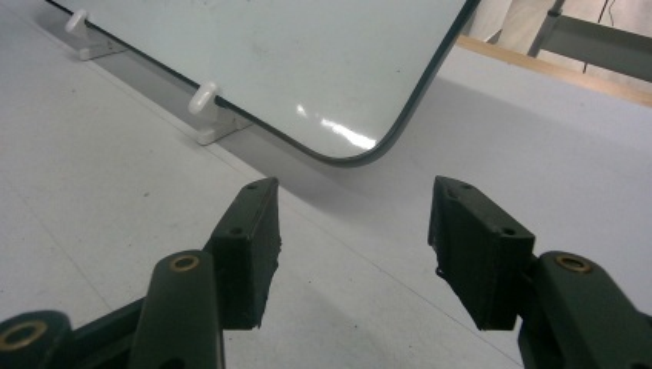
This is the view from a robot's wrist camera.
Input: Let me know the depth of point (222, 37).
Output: 21.1 cm
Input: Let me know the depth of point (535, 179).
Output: 22.0 cm
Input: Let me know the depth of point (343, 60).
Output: 17.8 cm
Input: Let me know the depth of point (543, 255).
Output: 6.9 cm
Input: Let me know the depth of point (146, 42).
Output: 23.6 cm
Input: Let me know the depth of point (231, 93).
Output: 19.9 cm
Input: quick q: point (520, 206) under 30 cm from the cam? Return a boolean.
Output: True
